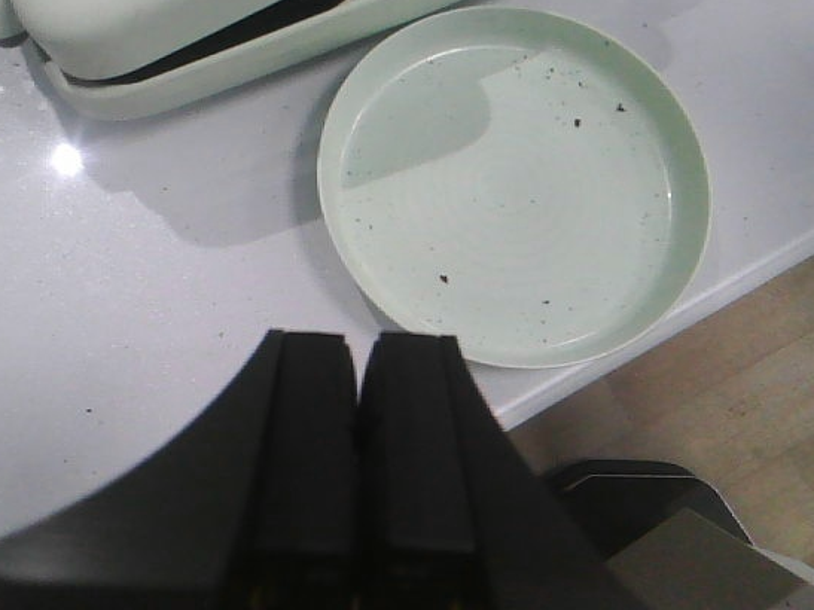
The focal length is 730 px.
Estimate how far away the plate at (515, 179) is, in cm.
35.2
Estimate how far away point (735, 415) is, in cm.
109.5
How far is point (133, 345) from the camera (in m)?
0.334
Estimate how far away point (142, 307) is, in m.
0.340
